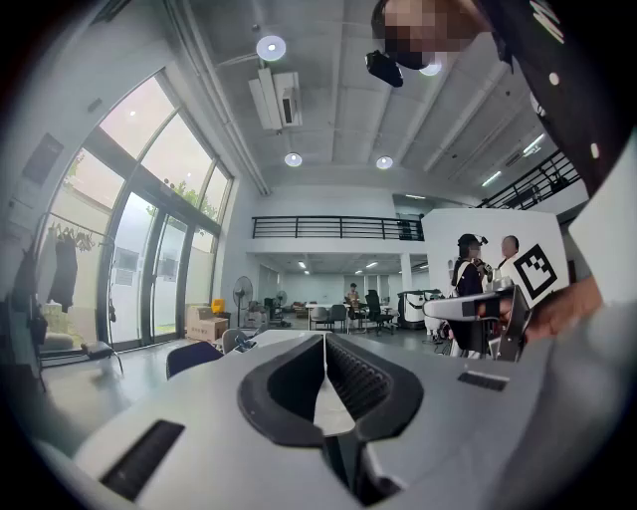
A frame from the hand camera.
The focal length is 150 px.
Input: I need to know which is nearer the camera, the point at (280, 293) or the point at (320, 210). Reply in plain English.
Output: The closer one is the point at (320, 210).
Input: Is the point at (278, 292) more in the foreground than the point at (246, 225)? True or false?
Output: false
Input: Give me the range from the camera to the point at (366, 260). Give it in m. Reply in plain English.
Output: It's 5.49 m away.
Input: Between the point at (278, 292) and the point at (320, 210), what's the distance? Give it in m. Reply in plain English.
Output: roughly 4.45 m
